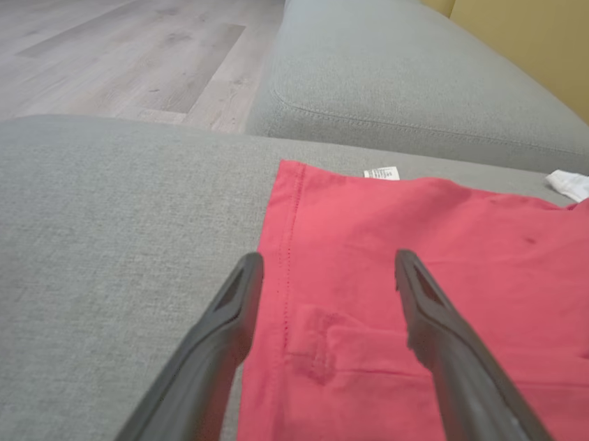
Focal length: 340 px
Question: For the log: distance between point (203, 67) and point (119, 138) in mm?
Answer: 1322

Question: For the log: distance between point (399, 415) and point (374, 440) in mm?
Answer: 13

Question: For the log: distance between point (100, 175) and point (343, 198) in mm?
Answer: 155

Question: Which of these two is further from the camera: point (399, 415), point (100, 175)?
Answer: point (100, 175)

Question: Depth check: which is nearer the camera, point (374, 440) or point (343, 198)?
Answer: point (374, 440)

